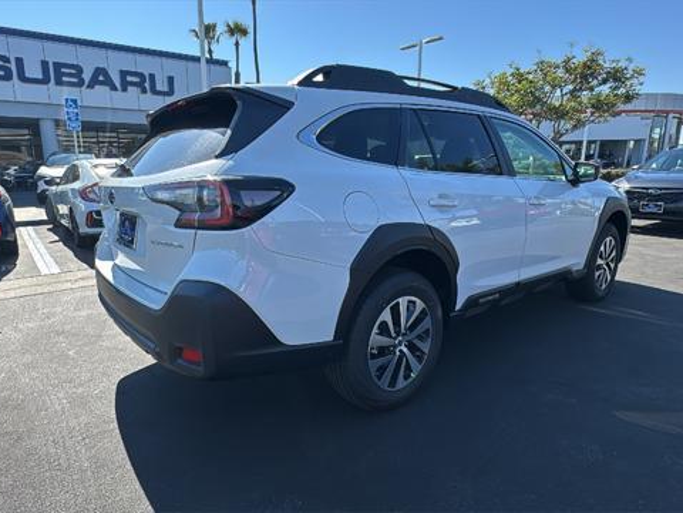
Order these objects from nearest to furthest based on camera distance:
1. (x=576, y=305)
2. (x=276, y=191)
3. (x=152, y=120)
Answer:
(x=276, y=191)
(x=152, y=120)
(x=576, y=305)

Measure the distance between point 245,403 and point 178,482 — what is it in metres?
0.73

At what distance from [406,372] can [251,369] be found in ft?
3.64

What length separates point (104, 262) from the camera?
2.82m

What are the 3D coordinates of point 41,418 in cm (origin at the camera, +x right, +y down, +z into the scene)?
(-178, 96, 256)

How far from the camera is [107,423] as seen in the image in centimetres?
254

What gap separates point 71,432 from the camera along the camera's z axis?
8.02 feet

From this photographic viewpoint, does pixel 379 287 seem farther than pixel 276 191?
Yes

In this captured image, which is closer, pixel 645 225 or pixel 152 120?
pixel 152 120

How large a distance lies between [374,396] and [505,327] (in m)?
2.08

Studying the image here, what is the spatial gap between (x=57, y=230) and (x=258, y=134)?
8.88 meters

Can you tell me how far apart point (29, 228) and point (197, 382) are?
8.69m

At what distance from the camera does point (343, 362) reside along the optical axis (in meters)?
2.47

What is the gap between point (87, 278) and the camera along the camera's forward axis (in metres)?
5.52

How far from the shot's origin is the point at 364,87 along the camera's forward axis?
107 inches

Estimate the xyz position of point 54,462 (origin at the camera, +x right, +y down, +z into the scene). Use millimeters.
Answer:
(-1460, 1048, 2195)

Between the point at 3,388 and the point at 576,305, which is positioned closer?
the point at 3,388

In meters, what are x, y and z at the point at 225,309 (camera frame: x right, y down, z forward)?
(-0.51, 0.23, 1.96)

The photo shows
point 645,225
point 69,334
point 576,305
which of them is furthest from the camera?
point 645,225

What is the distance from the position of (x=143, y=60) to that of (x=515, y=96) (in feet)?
58.0

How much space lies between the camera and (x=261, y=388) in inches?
118

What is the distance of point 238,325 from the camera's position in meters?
2.00

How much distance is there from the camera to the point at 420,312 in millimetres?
2868
